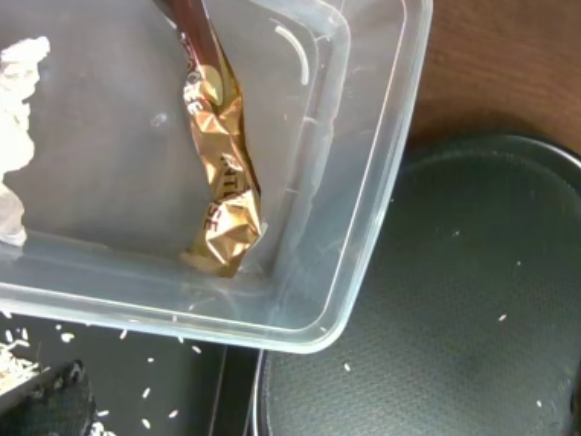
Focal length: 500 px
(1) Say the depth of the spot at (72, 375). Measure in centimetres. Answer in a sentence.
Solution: The camera sees the spot at (72, 375) at a depth of 9.3 cm.
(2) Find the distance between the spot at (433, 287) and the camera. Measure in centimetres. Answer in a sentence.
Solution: The camera sees the spot at (433, 287) at a depth of 36.2 cm.
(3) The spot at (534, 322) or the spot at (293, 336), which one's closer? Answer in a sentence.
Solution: Of the spot at (293, 336) and the spot at (534, 322), nearest the camera position is the spot at (293, 336).
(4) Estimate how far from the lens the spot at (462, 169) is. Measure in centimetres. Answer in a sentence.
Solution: Measured from the camera, the spot at (462, 169) is 35.8 cm away.
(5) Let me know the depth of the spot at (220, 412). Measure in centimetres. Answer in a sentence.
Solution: The camera depth at the spot at (220, 412) is 32.2 cm.
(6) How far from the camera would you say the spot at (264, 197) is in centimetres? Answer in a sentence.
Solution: From the lens, the spot at (264, 197) is about 31.6 cm away.
